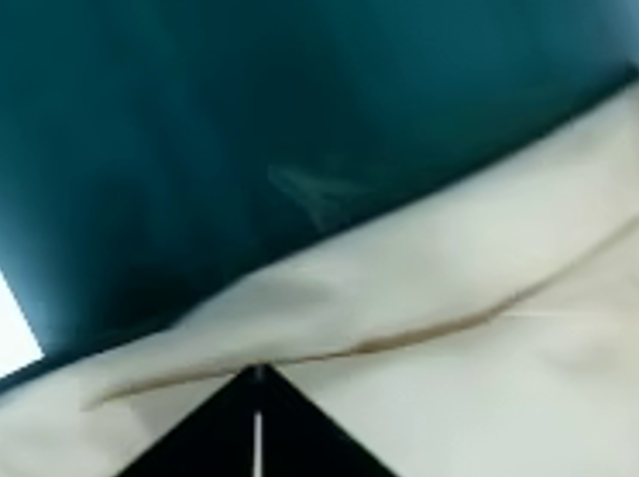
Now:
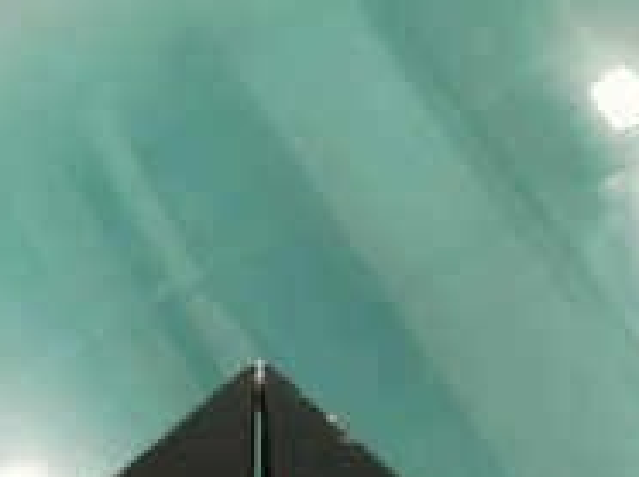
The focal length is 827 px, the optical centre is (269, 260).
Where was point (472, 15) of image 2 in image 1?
out of view
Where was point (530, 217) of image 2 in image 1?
out of view
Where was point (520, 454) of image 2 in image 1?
out of view
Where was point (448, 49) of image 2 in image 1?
out of view
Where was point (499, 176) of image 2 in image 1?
out of view
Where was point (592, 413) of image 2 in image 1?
out of view
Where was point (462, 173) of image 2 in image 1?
out of view
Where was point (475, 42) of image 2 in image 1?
out of view
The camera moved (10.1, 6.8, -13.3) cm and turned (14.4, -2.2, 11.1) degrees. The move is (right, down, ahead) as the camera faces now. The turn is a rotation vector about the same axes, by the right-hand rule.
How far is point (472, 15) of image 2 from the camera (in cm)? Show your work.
Match in image 1: out of view, so can't triangulate
Depth by eye: about 48.9 cm
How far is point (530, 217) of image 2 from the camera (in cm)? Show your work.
Match in image 1: out of view, so can't triangulate
Depth by eye: about 46.0 cm
